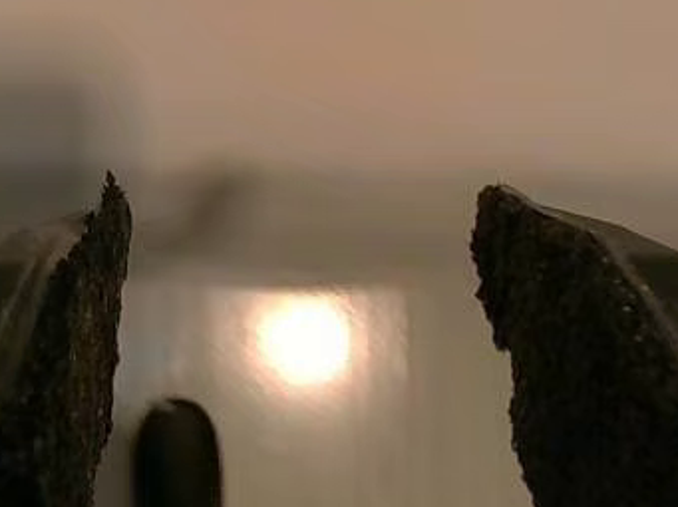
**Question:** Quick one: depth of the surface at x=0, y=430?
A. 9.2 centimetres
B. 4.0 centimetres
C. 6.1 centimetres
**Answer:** C. 6.1 centimetres

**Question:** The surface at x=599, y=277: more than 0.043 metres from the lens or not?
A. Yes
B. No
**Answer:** A. Yes

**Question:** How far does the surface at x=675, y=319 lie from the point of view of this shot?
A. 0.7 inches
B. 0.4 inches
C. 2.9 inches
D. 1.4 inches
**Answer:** C. 2.9 inches

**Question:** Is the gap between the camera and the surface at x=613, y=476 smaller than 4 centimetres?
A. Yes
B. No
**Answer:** B. No

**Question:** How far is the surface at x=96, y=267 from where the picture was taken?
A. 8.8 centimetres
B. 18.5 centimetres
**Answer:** A. 8.8 centimetres

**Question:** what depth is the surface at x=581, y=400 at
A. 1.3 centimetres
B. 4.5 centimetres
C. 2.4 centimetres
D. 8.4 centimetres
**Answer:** D. 8.4 centimetres

